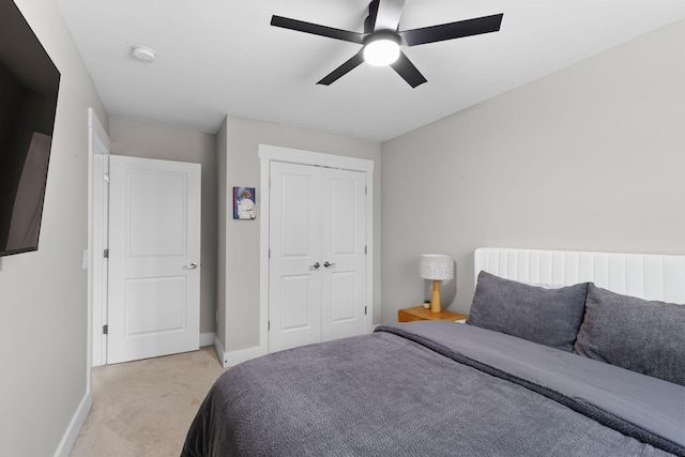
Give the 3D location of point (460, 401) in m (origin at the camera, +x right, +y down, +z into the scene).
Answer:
(0.45, 0.66, 1.28)

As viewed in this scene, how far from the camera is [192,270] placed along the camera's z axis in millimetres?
3641

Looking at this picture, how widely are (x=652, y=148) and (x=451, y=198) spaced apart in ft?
4.99

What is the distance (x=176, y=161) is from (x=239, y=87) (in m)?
1.50

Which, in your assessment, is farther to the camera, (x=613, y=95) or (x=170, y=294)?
(x=170, y=294)

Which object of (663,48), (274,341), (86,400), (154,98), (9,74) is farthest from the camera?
(274,341)

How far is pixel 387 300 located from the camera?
416 cm

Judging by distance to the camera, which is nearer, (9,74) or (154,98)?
(9,74)

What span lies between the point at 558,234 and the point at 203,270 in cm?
353

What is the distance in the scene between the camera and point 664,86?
6.34 feet

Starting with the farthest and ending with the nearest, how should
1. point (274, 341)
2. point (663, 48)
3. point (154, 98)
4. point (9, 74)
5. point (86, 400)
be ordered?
point (274, 341)
point (154, 98)
point (86, 400)
point (663, 48)
point (9, 74)

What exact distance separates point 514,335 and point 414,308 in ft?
4.37

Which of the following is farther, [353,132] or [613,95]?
[353,132]

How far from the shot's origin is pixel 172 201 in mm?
3574

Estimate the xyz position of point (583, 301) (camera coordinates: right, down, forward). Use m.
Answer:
(1.41, 0.43, 1.95)

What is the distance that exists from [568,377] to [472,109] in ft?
7.76

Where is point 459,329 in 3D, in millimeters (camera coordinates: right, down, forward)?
(764, 656, 2178)

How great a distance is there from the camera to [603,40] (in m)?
2.06

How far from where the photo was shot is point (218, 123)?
11.7 ft

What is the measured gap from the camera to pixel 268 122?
353cm

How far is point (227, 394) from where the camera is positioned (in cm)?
146

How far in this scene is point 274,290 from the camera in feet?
11.6

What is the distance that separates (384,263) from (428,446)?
127 inches
